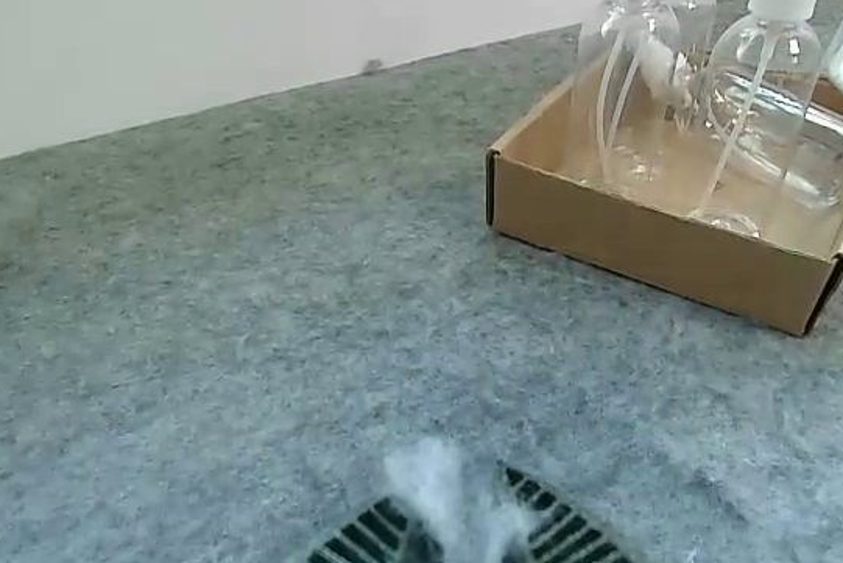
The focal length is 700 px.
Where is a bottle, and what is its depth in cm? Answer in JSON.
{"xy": [768, 52], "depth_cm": 26.7}
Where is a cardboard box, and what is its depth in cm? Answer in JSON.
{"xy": [779, 283], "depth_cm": 26.8}
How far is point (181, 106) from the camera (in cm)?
40.7
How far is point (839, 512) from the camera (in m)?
0.23
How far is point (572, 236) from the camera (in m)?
0.30
